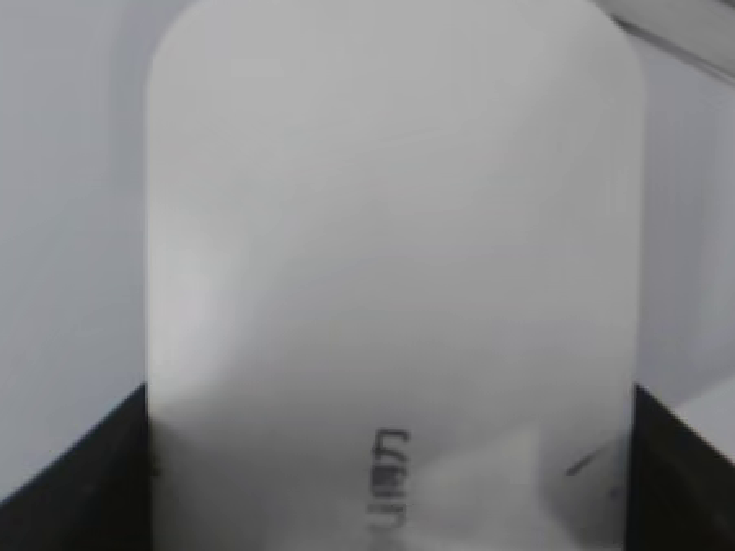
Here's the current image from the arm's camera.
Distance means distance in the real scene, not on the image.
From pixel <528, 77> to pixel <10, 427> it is 96 mm.
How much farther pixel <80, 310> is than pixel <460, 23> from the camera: 31 mm.
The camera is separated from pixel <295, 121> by 95 mm.
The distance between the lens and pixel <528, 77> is 94 mm.
